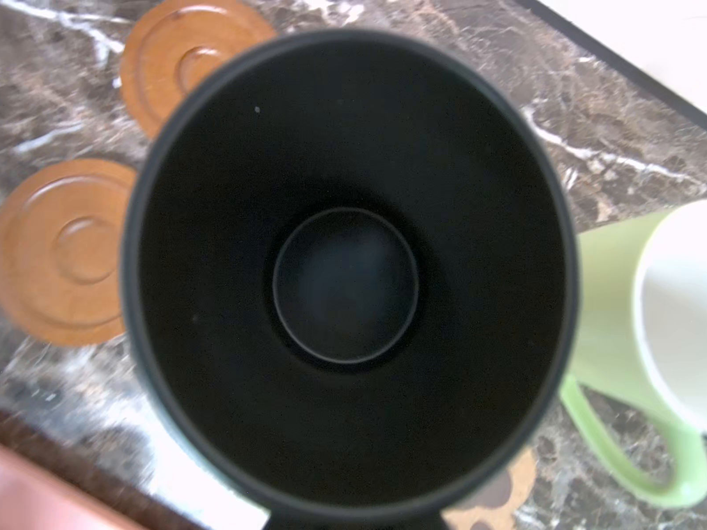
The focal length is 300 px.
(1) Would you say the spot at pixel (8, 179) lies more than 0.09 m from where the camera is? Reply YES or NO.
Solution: YES
